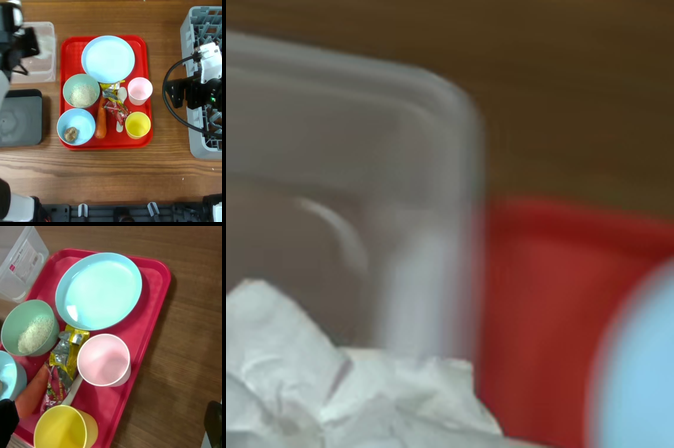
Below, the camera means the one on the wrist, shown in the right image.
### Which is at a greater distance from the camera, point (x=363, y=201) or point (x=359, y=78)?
Point (x=363, y=201) lies farther out.

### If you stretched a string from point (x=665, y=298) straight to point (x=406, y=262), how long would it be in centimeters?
Just about 12.9 cm.

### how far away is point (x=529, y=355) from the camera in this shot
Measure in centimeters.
Its depth is about 35.1 cm.

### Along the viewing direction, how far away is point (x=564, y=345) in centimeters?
Estimated at 35.7 cm.

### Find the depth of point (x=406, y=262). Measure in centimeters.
Somewhere near 30.9 cm.

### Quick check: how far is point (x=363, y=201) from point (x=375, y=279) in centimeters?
3.7 cm or so.

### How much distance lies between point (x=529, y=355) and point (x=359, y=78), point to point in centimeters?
Roughly 15.2 cm in a straight line.

